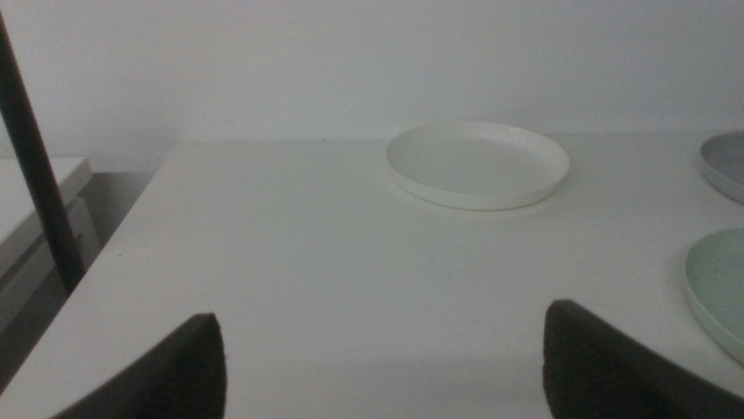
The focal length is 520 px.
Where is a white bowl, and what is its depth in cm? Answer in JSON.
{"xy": [477, 164], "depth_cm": 56.4}
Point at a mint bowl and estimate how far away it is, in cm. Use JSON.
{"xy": [721, 285], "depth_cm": 38.0}
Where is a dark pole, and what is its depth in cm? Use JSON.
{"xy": [35, 157], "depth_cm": 40.0}
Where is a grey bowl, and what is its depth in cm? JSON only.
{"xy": [727, 161], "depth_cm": 57.0}
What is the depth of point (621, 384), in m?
0.09
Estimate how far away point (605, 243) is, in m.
0.43
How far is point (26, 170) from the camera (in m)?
0.40
